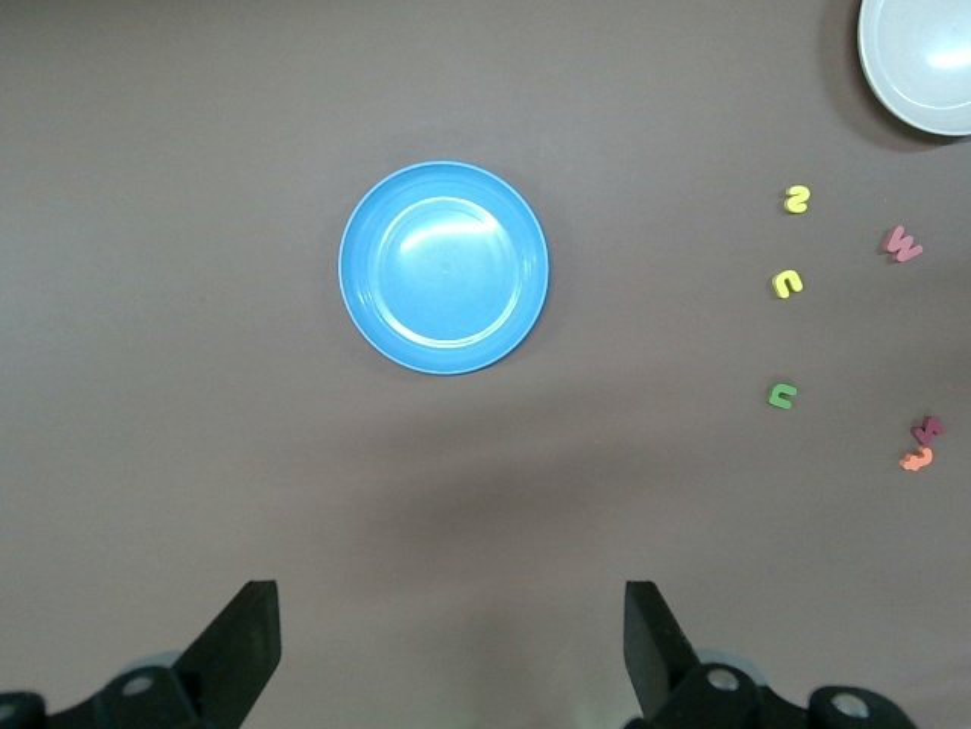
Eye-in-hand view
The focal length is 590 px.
1. 400 millimetres: is the blue plate wider than that?
no
2. How far does the camera sit from the blue plate? Spell it out.
five hundred sixty-eight millimetres
